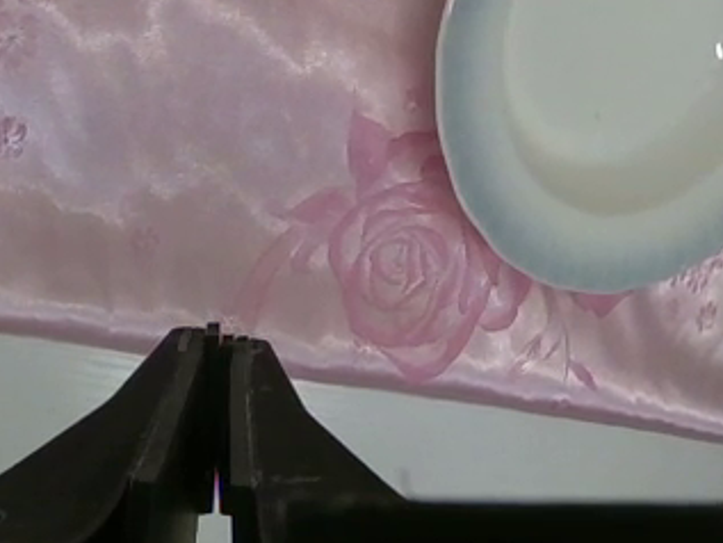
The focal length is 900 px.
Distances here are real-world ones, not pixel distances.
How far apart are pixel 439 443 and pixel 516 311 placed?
2.93 inches

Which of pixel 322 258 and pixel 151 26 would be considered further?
pixel 322 258

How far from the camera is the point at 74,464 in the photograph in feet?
0.29

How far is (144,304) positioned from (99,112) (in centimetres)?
7.4

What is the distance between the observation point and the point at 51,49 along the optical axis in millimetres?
281

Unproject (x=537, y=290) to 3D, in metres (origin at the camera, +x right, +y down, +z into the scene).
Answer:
(0.077, 0.008, 0.412)

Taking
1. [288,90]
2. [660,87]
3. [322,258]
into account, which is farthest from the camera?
[660,87]

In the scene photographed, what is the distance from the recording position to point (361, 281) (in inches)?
14.52

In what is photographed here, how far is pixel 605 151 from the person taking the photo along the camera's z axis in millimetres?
398

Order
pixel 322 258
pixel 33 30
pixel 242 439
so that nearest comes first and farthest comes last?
pixel 242 439 < pixel 33 30 < pixel 322 258

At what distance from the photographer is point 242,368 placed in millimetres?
126

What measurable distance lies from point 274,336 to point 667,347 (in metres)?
0.22

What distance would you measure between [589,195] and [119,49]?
0.20 m

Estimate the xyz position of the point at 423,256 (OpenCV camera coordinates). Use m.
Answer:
(0.025, -0.006, 0.378)

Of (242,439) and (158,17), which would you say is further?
(158,17)

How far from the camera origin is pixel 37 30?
0.909 ft

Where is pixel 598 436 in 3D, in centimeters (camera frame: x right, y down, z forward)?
(12.1, 8.5, 48.3)

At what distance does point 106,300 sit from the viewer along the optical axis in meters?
0.32

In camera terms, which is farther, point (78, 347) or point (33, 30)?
point (78, 347)

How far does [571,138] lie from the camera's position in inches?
15.25

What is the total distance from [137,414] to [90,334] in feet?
0.76

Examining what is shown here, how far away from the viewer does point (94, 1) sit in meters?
0.28

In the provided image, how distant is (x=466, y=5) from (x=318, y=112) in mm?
65
